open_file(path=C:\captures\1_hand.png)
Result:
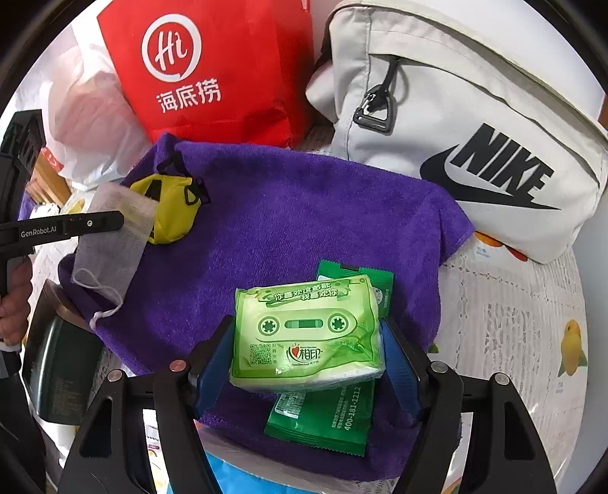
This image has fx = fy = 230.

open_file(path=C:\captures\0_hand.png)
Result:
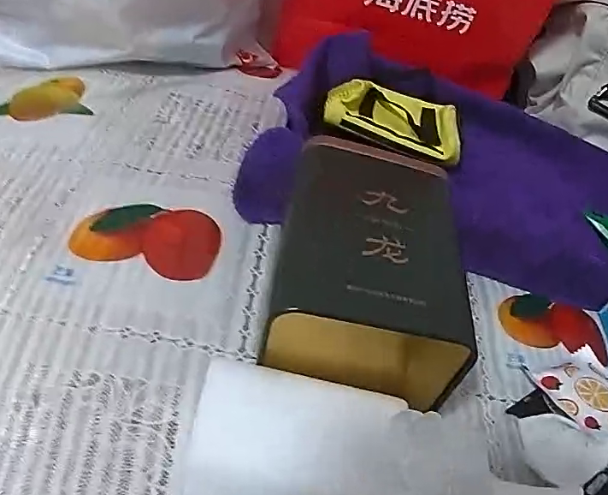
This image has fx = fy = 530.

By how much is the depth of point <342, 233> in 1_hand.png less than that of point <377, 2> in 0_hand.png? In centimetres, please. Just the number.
24.4
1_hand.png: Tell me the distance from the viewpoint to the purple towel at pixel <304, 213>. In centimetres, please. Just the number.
19.6
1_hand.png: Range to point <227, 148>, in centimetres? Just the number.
20.6
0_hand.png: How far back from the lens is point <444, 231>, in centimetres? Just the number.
22.8
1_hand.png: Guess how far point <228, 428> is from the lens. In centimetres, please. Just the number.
9.3
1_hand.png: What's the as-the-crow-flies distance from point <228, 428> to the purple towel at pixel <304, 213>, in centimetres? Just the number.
16.7
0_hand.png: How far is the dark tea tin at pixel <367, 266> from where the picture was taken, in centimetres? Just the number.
19.9
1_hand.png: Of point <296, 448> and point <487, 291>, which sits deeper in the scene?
point <487, 291>
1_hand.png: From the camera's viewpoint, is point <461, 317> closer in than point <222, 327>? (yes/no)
No.
